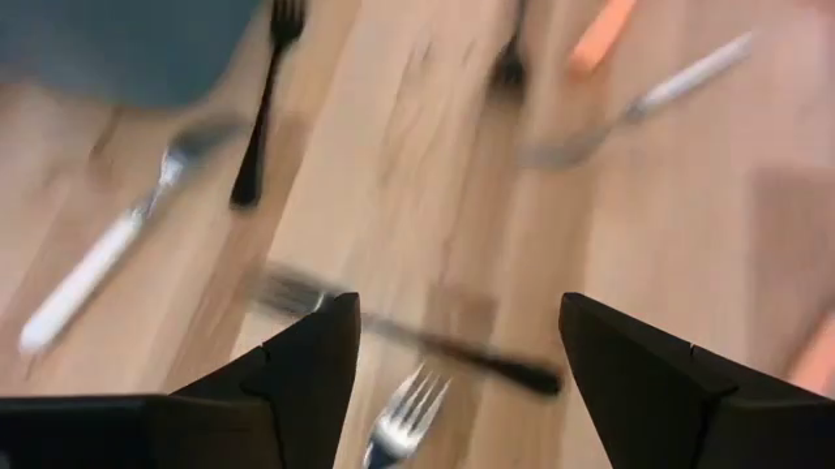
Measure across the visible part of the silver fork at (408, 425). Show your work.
Real span ≈ 2.4 cm
Edges: (383, 410), (424, 435)
Span in pixels = √((424 - 383)² + (435 - 410)²) = 48 px
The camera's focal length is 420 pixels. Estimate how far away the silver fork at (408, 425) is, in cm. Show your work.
Distance from the camera = focal length · real span / span in pixels = 420 · 2.4 / 48 = 21.0 cm
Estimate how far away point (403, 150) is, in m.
0.26
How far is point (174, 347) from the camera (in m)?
0.22
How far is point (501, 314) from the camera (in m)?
0.23
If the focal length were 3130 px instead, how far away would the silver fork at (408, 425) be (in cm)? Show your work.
Distance from the camera = focal length · real span / span in pixels = 3130 · 2.4 / 48 = 156.5 cm
